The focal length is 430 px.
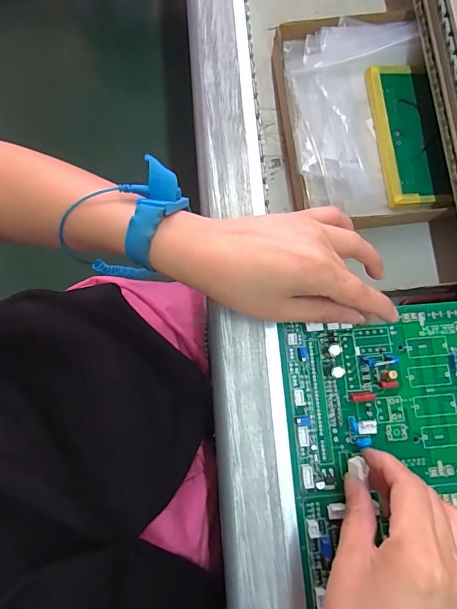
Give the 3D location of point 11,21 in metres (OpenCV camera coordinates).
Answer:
(-0.765, -1.000, 1.386)

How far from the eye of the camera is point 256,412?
0.30m

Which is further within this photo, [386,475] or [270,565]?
[270,565]

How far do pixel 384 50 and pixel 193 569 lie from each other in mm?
513

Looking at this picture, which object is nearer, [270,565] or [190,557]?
[270,565]

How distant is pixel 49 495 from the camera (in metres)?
0.27

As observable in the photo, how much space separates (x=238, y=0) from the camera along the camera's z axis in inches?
12.97

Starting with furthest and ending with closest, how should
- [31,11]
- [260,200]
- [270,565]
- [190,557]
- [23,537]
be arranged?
[31,11] > [190,557] > [260,200] > [270,565] > [23,537]

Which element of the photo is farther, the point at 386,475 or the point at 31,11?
the point at 31,11

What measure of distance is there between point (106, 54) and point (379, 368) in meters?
1.50

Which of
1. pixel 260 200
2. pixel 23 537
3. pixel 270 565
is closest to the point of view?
pixel 23 537

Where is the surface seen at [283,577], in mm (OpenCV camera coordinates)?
(34, 166, 287)

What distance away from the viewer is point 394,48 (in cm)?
40.4

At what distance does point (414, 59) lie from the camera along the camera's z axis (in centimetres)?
40.7

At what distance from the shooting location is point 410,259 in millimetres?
428

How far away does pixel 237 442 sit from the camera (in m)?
0.29

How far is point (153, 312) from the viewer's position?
1.503 ft

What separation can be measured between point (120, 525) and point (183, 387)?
4.98 inches

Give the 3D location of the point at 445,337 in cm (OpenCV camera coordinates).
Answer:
(15.7, 2.1, 31.5)

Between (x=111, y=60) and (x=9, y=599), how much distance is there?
1.55 meters

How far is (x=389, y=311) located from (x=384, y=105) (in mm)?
246

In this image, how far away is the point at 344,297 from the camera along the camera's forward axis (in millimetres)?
260

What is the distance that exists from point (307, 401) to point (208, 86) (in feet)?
0.82
